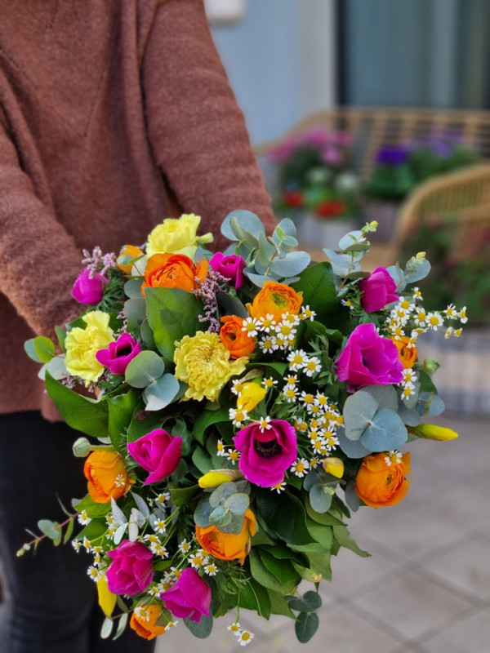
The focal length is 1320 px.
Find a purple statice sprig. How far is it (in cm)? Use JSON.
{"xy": [210, 297], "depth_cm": 115.9}
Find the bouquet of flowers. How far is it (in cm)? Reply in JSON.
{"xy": [235, 416], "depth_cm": 108.8}
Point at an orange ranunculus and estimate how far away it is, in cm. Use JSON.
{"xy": [173, 272], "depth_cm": 116.2}
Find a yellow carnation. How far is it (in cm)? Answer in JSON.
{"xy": [88, 346], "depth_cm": 119.0}
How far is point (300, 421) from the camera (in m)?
1.10
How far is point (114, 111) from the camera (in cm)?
148.7
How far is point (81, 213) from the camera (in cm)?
145.8
